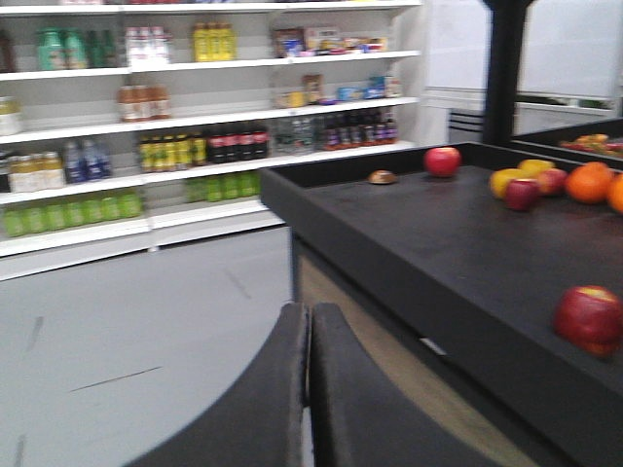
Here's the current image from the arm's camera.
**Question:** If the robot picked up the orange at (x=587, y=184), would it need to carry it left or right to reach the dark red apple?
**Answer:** left

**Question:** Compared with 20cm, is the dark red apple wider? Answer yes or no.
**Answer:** no

